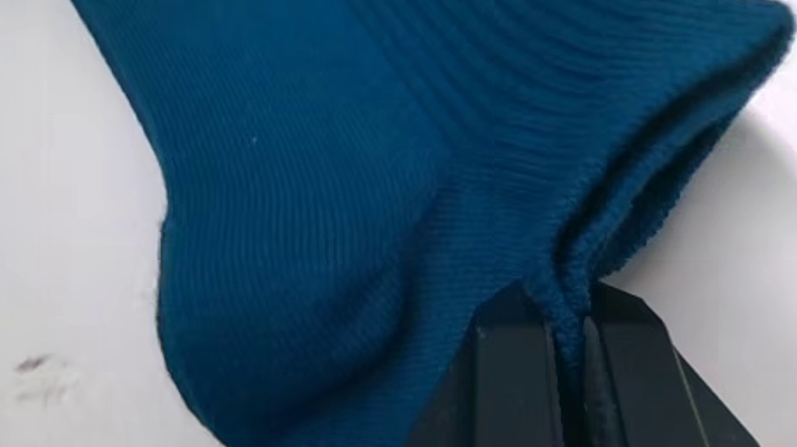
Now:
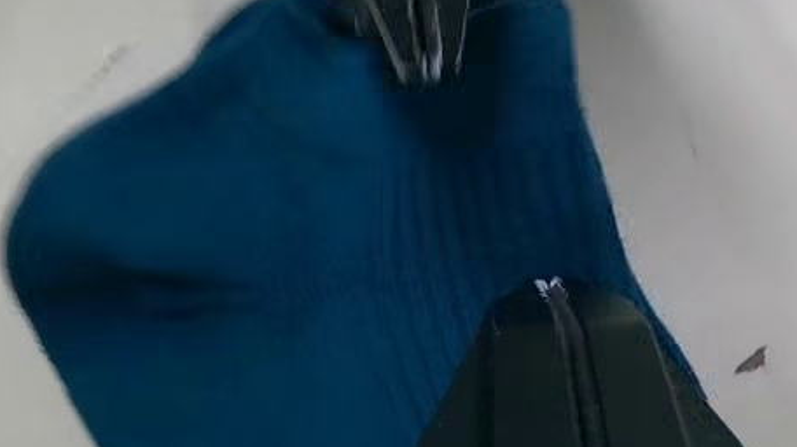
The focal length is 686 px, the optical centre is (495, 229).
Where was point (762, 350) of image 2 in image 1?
out of view
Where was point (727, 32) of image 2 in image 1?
out of view
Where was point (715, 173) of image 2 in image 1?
out of view
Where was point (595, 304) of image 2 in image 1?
on the gripper
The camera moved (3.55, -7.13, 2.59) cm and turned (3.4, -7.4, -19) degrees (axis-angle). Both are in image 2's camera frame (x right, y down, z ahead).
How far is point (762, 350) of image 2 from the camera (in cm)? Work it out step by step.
In image 1: out of view, so can't triangulate
Depth by eye ≈ 11.7 cm
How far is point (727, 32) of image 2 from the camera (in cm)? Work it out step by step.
In image 1: out of view, so can't triangulate
Depth by eye ≈ 15.2 cm
